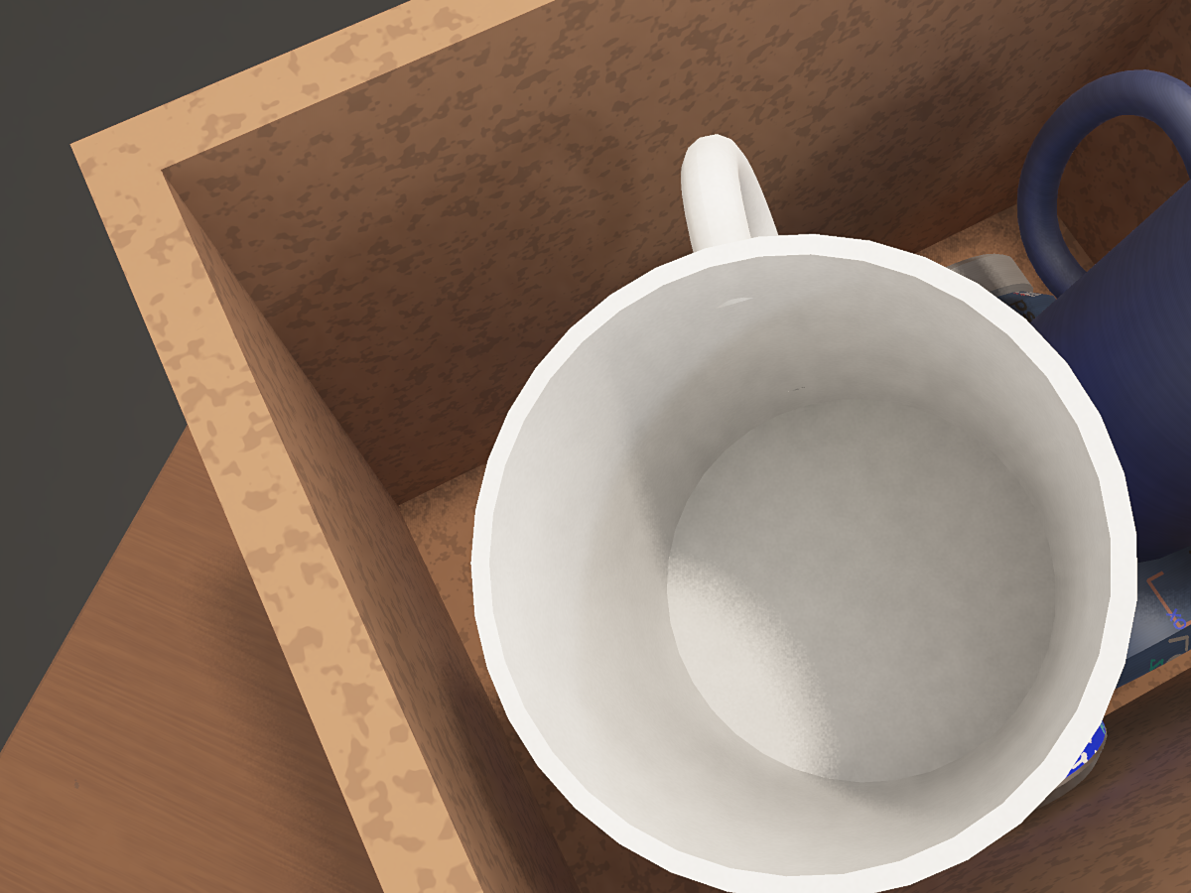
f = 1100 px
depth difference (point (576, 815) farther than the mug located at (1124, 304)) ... 121 mm
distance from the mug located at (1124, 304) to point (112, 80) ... 1365 mm
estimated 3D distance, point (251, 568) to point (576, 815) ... 224 mm
